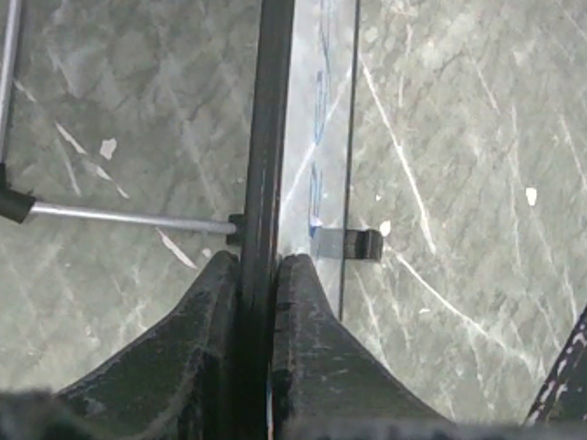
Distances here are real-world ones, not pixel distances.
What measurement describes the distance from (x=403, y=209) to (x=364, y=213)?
0.92 inches

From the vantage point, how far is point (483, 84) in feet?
1.360

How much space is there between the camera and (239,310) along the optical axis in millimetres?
112

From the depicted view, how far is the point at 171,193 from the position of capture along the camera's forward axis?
31.5cm

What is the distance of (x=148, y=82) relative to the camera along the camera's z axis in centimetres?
31.4

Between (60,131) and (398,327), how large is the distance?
0.184m

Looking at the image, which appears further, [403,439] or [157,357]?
[157,357]

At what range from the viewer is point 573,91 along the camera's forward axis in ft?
1.491

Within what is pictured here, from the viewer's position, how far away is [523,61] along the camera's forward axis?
1.424 feet

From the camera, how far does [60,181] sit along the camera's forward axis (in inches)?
11.52

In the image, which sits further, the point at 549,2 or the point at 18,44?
the point at 549,2

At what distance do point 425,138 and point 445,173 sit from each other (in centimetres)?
2.1

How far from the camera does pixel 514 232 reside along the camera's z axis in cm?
41.7

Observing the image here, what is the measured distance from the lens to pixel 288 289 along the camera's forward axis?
122 mm

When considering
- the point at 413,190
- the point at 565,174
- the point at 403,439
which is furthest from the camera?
the point at 565,174

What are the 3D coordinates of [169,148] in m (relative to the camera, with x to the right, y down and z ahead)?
(-0.052, -0.030, 0.316)

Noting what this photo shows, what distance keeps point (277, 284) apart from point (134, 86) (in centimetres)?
20.6

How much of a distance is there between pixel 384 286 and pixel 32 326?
0.165 meters

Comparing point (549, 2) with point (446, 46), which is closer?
point (446, 46)

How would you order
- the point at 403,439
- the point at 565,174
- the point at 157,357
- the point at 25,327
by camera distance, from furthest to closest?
the point at 565,174 → the point at 25,327 → the point at 157,357 → the point at 403,439

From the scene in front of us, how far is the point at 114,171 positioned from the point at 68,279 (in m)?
0.046

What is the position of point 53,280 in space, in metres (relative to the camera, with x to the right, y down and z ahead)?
(-0.092, 0.023, 0.288)

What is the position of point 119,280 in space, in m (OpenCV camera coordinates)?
(-0.069, 0.024, 0.301)
